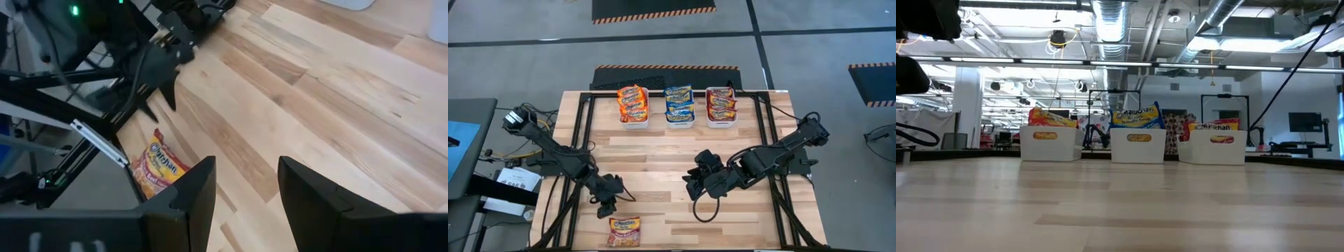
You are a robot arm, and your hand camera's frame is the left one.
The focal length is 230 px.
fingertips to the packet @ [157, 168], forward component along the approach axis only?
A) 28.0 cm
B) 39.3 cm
A
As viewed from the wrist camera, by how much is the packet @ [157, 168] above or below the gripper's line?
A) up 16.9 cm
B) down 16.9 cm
B
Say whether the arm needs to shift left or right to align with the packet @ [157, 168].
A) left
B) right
A
